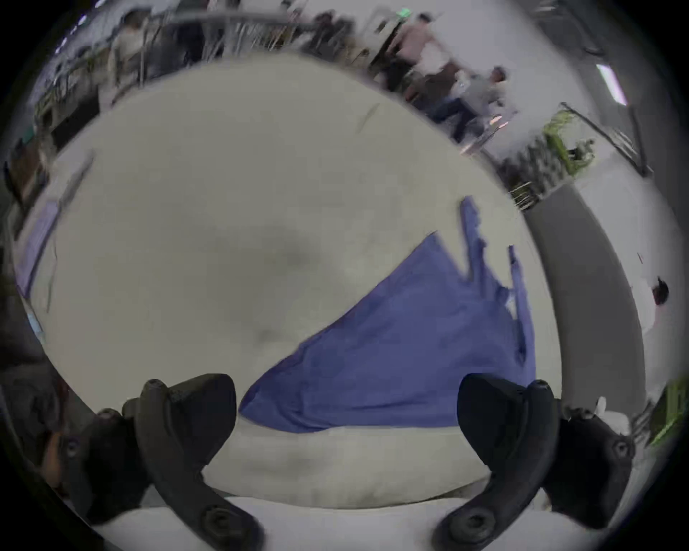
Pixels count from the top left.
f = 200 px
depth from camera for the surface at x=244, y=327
roughly 22.4 centimeters
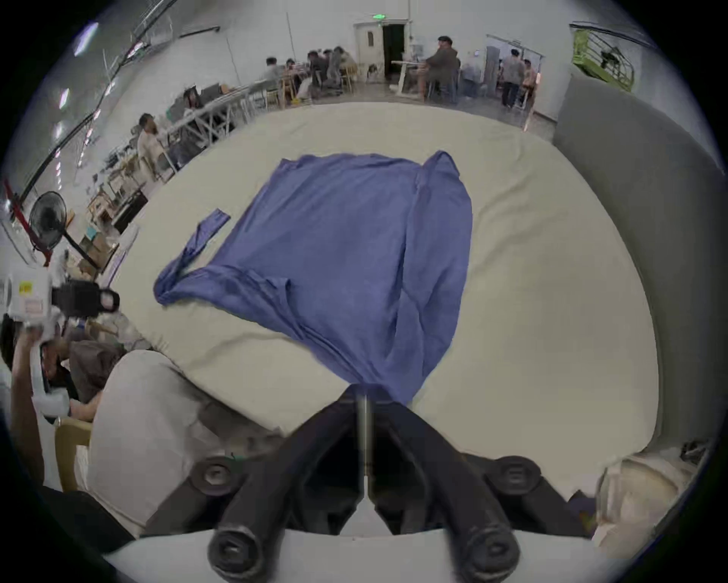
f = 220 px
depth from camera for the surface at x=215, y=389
roughly 23.9 centimeters
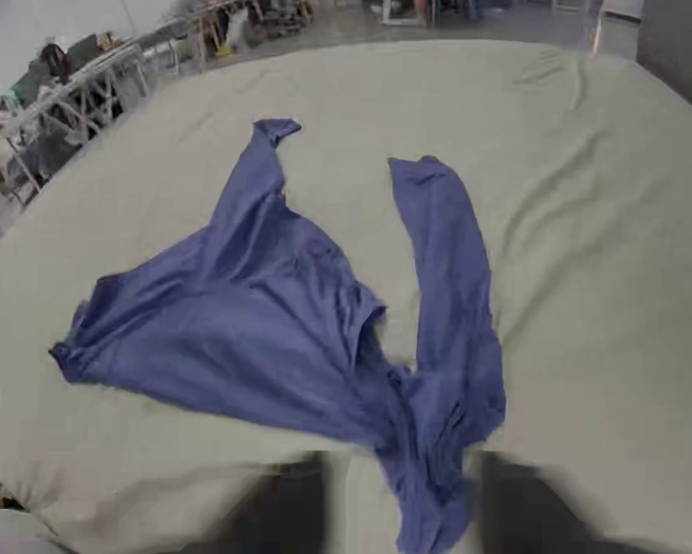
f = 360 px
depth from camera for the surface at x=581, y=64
roughly 78.1 centimeters
